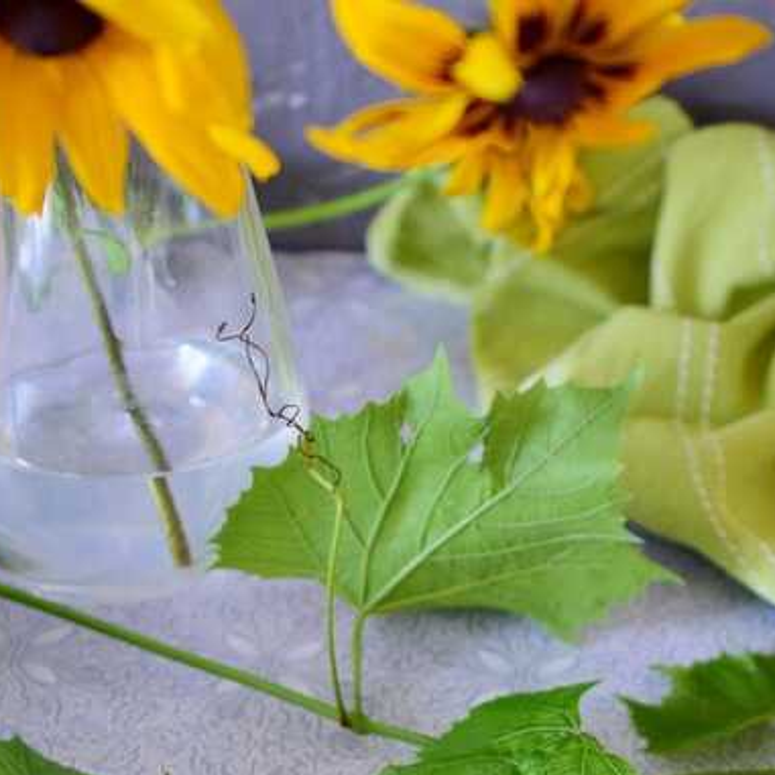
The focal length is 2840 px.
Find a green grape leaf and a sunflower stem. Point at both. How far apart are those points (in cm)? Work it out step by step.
Green grape leaf: at (456, 505), depth: about 82.9 cm
Sunflower stem: at (123, 377), depth: about 82.1 cm
Offset in the image plane: about 10.3 cm
Depth offset = 82.9 - 82.1 = 0.8 cm
Straight-line distance = sqrt(offset in the image plane^2 + depth offset^2) = sqrt(10.3^2 + 0.8^2) = 10.3 cm
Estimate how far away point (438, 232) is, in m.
1.048
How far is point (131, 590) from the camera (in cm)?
86.4
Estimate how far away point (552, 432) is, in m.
0.831
